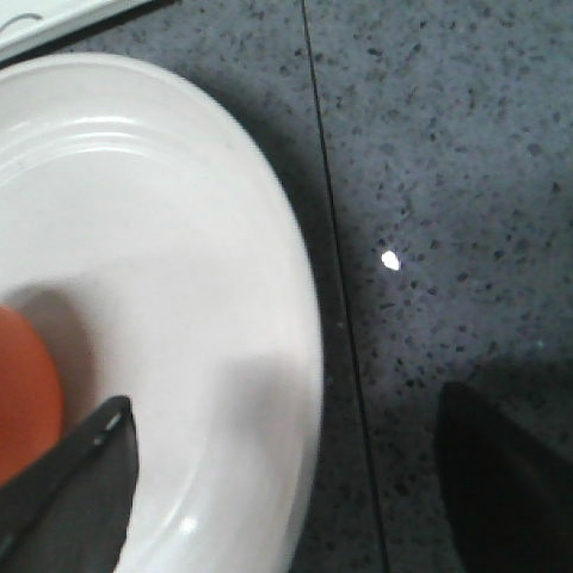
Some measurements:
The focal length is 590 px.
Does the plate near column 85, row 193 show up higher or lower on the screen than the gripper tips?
The plate near column 85, row 193 is higher in the photo.
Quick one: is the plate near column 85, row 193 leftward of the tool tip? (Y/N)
Y.
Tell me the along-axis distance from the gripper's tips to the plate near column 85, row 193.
I'd say 9.3 centimetres.
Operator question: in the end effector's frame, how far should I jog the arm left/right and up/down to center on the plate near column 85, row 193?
Go 6.8 centimetres left and 2.7 centimetres up.
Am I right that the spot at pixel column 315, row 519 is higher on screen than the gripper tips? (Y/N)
N.
